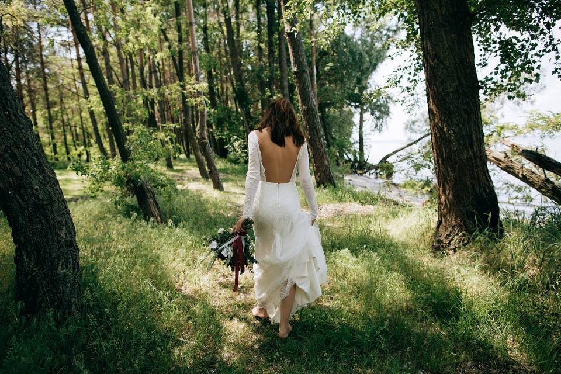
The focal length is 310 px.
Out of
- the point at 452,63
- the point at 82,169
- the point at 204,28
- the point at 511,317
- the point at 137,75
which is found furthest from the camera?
the point at 137,75

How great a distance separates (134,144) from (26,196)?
429cm

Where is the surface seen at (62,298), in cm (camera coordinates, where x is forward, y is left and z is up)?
(303, 216, -111)

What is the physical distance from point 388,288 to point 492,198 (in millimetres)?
2075

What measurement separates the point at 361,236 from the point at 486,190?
6.99 ft

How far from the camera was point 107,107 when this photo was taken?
21.7 ft

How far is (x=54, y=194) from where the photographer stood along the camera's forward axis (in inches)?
116

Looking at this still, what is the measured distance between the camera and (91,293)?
339cm

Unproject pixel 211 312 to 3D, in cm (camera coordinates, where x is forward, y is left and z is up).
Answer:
(369, 83, -151)

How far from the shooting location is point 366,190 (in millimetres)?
10719

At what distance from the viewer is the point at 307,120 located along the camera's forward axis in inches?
387

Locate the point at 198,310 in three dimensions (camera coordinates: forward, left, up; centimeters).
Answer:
(362, 97, -145)

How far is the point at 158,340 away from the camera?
3018mm

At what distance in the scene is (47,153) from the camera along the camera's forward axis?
26.5 meters

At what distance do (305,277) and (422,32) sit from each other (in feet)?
12.5

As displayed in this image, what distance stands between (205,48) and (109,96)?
13839mm

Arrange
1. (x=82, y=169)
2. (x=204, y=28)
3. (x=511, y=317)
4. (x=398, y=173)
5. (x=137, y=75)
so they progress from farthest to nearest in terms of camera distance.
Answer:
(x=137, y=75), (x=204, y=28), (x=398, y=173), (x=82, y=169), (x=511, y=317)

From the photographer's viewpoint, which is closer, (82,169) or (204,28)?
(82,169)

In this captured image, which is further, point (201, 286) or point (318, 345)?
point (201, 286)

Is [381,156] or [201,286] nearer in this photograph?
[201,286]

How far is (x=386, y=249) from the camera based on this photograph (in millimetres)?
5141

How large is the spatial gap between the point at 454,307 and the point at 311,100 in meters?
7.60

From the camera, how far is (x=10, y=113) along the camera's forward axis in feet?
8.84
